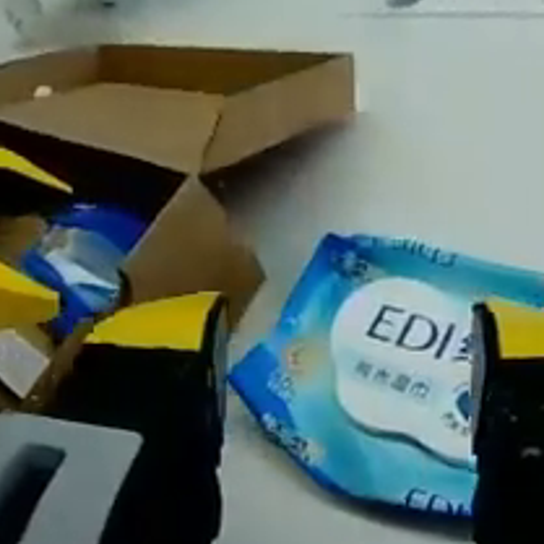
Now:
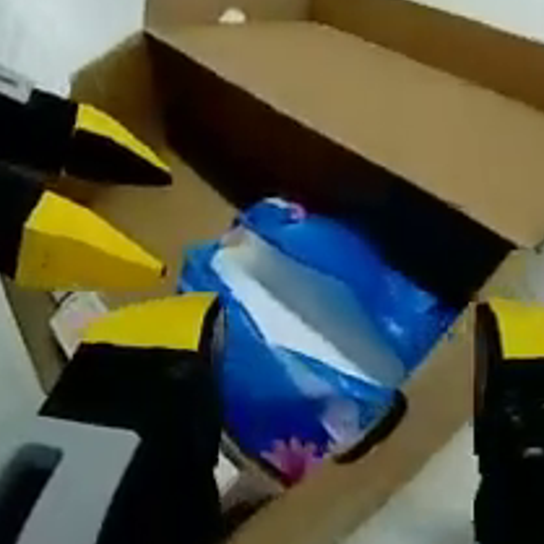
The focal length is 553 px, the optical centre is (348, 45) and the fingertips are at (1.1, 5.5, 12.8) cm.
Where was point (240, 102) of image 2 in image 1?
[57, 147]
